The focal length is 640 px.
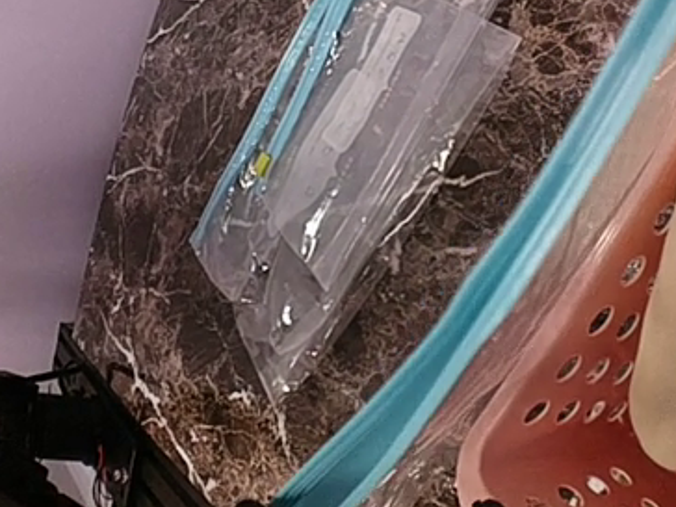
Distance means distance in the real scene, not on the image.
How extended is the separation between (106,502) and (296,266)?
1.145ft

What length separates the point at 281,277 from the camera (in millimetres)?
362

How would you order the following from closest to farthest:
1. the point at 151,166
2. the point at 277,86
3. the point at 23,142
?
the point at 277,86
the point at 151,166
the point at 23,142

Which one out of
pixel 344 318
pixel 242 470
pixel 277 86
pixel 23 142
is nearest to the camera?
pixel 344 318

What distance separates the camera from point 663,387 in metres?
0.12

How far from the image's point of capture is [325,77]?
0.38m

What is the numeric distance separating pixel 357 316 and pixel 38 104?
537 millimetres

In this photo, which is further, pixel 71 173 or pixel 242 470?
pixel 71 173

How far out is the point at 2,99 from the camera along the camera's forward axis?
0.64m

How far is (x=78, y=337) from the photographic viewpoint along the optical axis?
67.0 centimetres

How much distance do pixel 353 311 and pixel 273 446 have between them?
0.10m

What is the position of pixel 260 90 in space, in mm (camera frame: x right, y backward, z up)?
(-56, -447, 117)

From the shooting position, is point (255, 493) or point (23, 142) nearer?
point (255, 493)

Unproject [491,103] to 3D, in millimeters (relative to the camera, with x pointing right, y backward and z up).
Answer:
(70, -278, 68)

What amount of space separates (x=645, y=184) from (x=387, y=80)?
22.1 cm

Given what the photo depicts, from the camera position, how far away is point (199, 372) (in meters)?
0.44

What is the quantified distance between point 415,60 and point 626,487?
232 millimetres

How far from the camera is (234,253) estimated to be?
40.5 cm

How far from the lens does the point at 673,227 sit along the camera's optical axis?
4.80 inches

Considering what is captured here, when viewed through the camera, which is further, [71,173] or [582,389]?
[71,173]

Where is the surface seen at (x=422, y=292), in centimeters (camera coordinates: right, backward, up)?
(3.9, -29.2, -1.8)

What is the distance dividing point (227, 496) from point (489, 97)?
290 millimetres

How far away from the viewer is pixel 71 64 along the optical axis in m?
0.68
